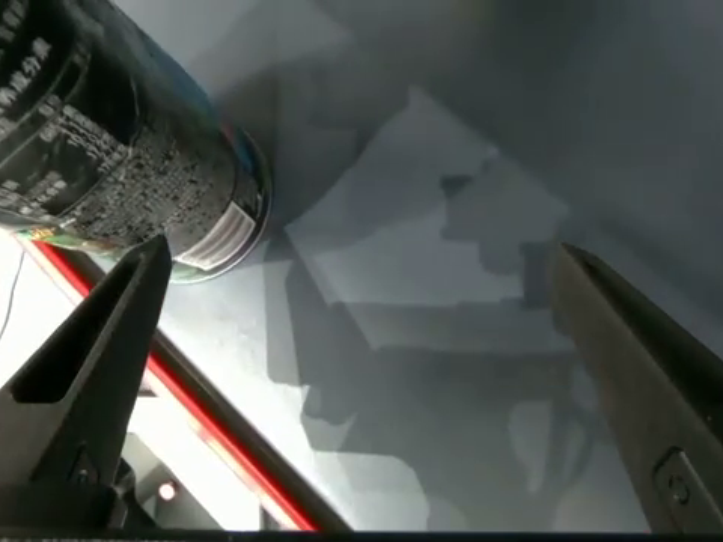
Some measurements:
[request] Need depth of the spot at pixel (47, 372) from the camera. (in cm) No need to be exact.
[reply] 8
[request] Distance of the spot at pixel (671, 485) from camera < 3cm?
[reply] No
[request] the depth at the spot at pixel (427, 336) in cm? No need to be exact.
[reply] 20
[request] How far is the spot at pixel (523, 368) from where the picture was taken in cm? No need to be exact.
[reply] 20
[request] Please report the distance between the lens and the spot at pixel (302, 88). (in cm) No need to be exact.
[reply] 22
